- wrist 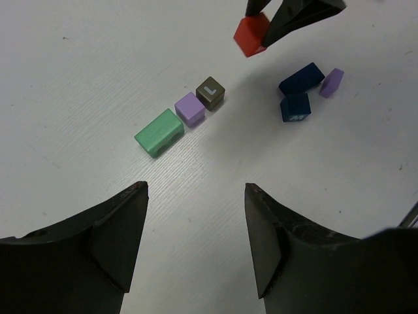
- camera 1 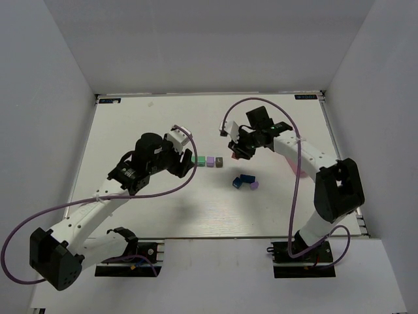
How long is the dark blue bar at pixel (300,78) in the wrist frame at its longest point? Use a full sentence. The span of the dark blue bar at pixel (300,78) in the wrist frame along its longest direction is 61 millimetres.
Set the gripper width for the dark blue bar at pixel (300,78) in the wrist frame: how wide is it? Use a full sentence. Measured across, the dark blue bar at pixel (300,78) in the wrist frame comes to 30 millimetres.
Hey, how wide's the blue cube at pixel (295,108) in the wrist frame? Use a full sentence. The blue cube at pixel (295,108) in the wrist frame is approximately 38 millimetres in width.
